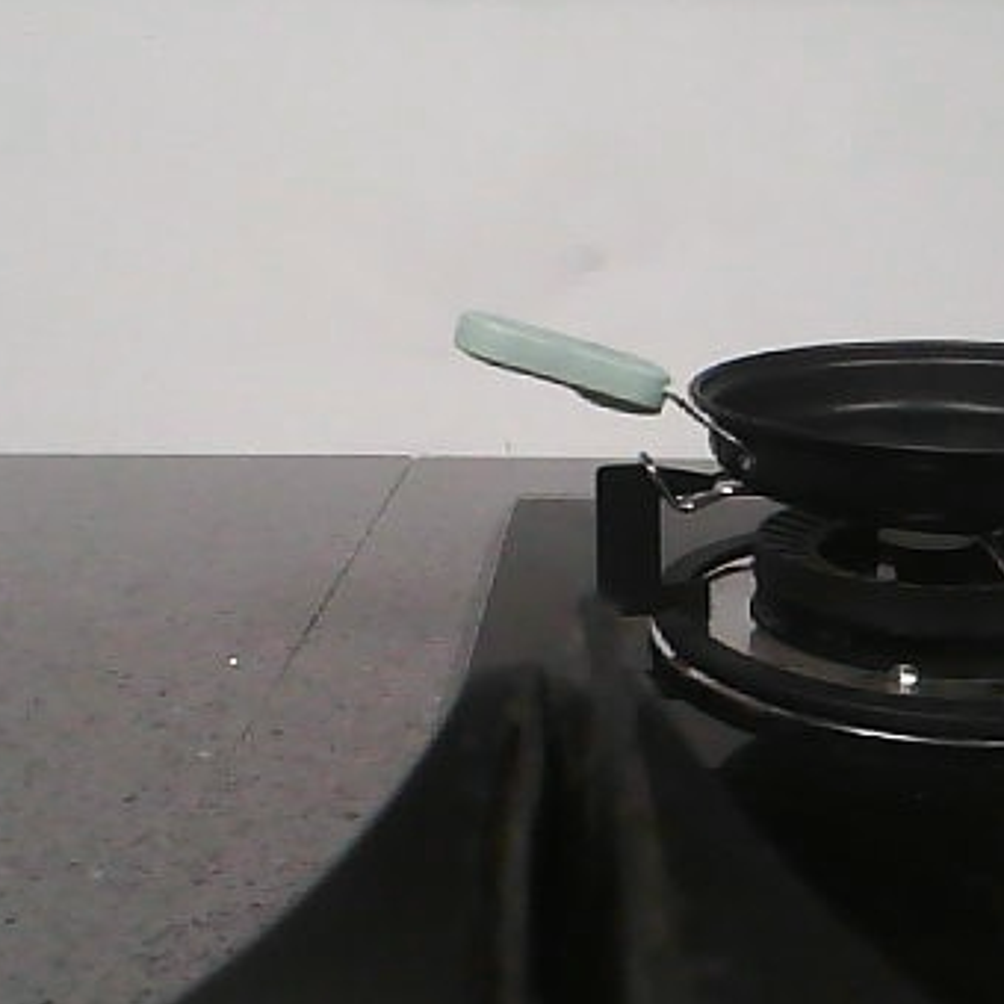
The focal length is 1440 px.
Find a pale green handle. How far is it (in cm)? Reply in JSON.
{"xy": [621, 382], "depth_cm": 41.2}
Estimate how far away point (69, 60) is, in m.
0.708
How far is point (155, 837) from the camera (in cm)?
36.3
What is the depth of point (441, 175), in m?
0.718
